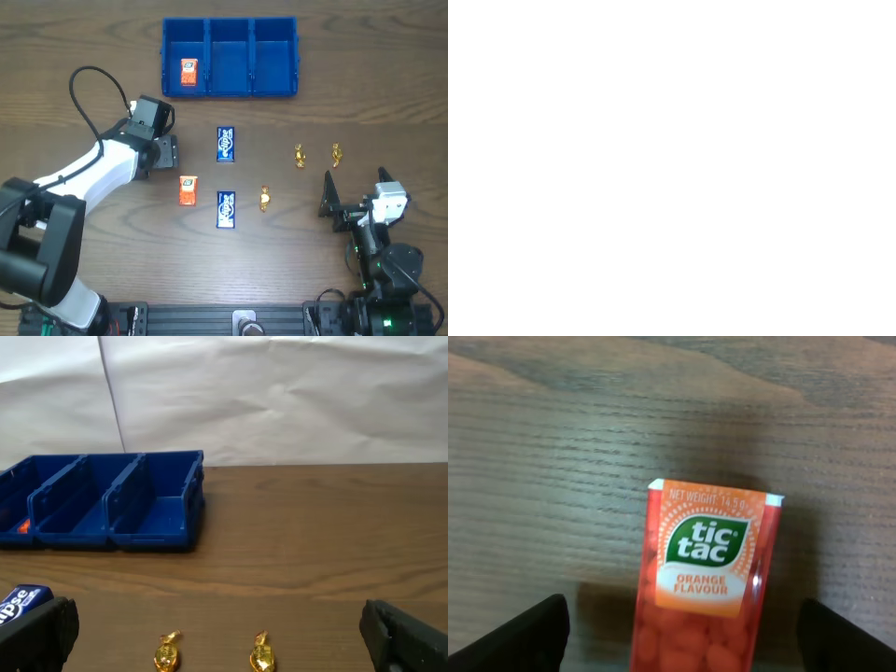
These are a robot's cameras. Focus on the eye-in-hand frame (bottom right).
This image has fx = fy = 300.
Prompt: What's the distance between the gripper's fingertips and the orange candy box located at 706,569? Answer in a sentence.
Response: The gap between the jaw tips and the orange candy box located at 706,569 is about 2.4 cm.

